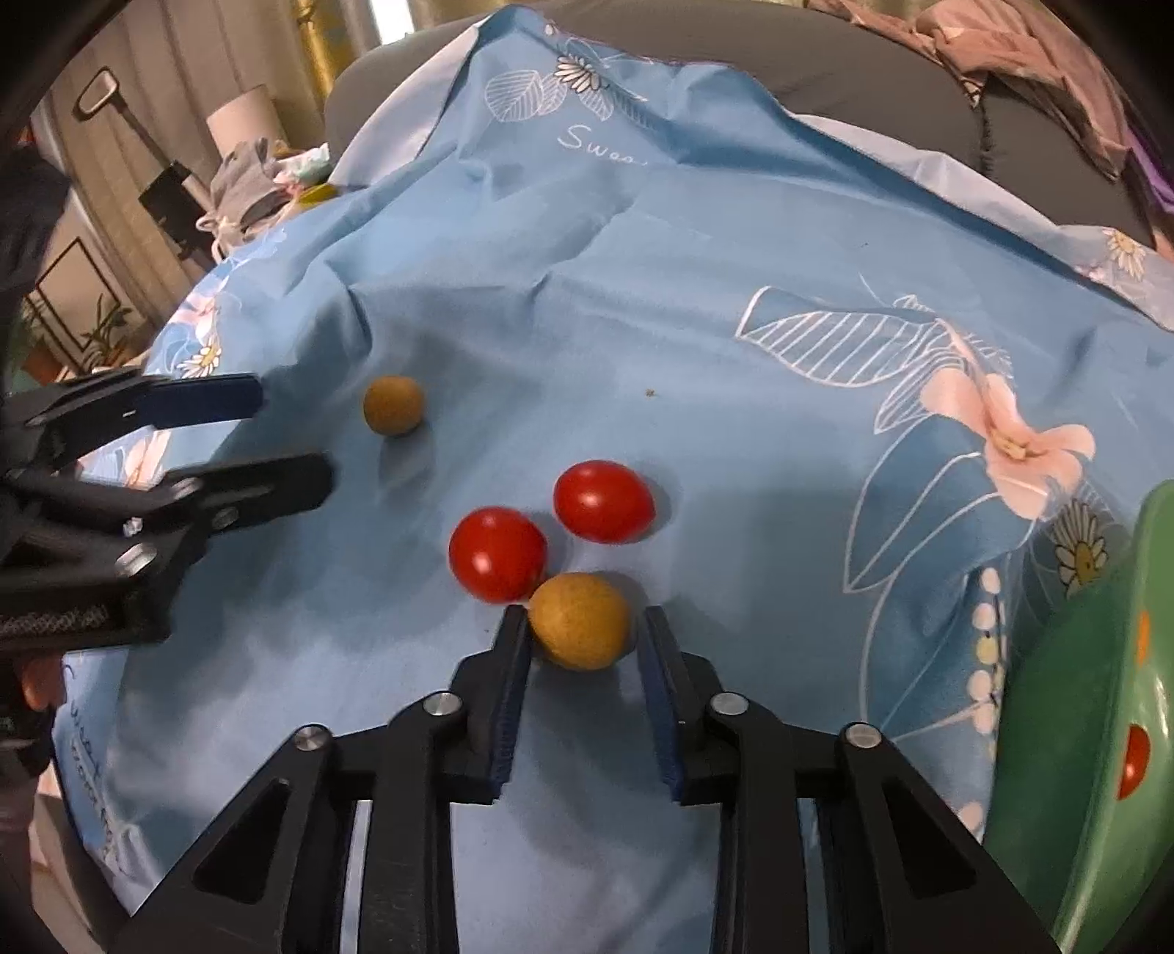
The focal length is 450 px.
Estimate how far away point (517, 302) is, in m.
0.17
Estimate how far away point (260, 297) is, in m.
0.25
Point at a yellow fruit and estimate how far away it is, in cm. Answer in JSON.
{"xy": [580, 614], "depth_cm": 10.9}
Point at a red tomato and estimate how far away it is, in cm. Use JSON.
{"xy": [601, 498], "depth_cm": 12.9}
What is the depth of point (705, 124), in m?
0.27
